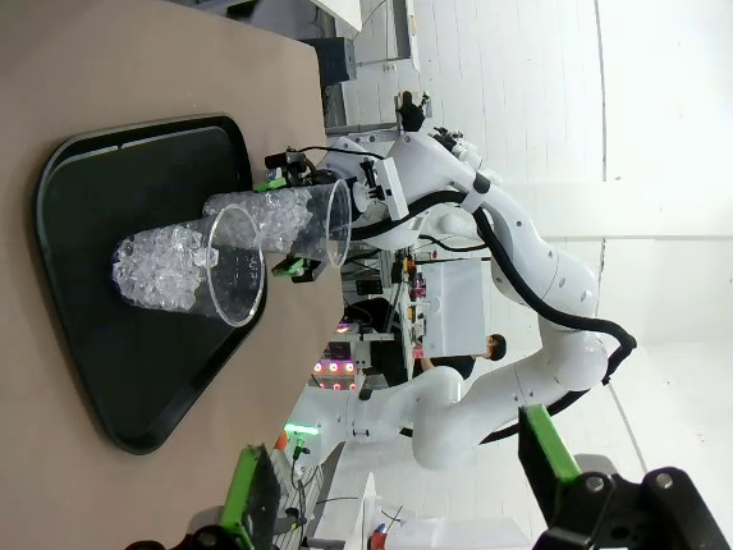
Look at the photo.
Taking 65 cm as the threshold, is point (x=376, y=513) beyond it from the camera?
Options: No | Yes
Yes

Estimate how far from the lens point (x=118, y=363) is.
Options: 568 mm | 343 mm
343 mm

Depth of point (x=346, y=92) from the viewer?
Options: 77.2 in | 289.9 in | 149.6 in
149.6 in

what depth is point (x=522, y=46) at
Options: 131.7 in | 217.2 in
131.7 in

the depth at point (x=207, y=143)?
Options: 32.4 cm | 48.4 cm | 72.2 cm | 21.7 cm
48.4 cm

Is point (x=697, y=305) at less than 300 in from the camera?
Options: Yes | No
Yes

